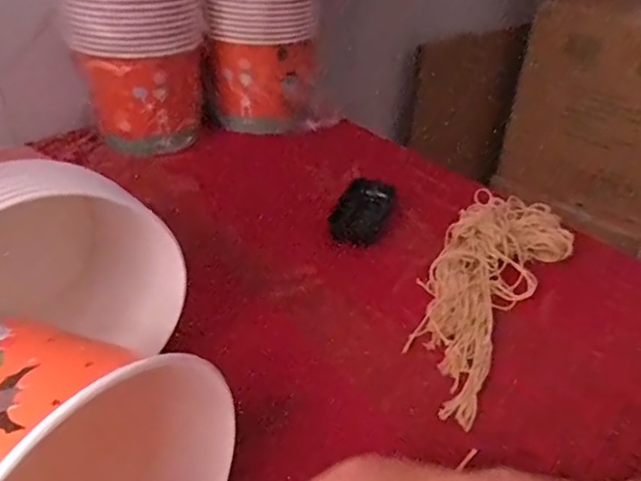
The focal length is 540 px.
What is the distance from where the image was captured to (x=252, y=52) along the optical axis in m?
0.727

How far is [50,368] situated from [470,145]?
2.709 feet

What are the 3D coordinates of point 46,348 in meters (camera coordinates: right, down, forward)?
(-0.124, 0.049, 0.246)

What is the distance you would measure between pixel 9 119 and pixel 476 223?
0.620m

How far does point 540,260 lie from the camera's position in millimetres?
549

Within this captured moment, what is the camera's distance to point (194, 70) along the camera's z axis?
696mm

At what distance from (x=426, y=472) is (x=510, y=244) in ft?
1.047

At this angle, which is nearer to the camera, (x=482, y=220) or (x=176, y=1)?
(x=482, y=220)

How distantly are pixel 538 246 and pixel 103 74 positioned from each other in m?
0.543

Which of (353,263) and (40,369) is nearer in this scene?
(40,369)

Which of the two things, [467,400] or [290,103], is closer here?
[467,400]

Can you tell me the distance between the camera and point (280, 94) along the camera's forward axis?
2.541 ft

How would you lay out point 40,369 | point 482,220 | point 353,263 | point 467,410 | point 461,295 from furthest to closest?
point 353,263 → point 482,220 → point 461,295 → point 467,410 → point 40,369

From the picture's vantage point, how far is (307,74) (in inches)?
30.58

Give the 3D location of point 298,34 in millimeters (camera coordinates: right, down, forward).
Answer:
(-29, -278, 732)

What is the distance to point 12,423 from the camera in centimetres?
20.0

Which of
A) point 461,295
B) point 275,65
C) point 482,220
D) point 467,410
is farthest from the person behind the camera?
point 275,65

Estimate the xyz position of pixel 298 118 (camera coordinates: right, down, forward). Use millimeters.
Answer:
(-33, -181, 804)

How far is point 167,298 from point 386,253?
270 millimetres

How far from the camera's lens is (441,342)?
1.485 feet

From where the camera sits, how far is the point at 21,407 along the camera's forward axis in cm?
20.6

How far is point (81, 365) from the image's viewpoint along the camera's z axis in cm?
23.0

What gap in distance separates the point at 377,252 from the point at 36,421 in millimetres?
433
